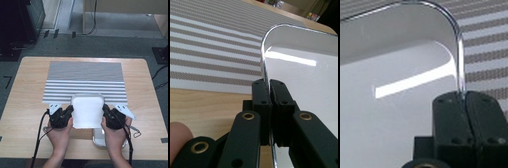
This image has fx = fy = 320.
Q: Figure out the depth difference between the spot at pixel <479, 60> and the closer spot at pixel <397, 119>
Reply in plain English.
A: Behind the spot at pixel <397, 119>, at a greater camera distance, sits the spot at pixel <479, 60>, by 12.0 cm.
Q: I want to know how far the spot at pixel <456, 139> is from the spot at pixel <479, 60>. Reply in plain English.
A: The vector from the spot at pixel <456, 139> to the spot at pixel <479, 60> has a length of 20.7 cm.
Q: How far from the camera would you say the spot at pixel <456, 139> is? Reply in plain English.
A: The spot at pixel <456, 139> is at a depth of 8.0 cm.
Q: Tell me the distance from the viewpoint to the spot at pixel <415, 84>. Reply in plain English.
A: The distance from the camera to the spot at pixel <415, 84> is 16.7 cm.
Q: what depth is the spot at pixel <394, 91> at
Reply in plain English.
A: The estimated depth of the spot at pixel <394, 91> from the camera is 16.9 cm.
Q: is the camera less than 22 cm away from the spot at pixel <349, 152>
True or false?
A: True.
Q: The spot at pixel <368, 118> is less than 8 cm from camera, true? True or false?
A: False.
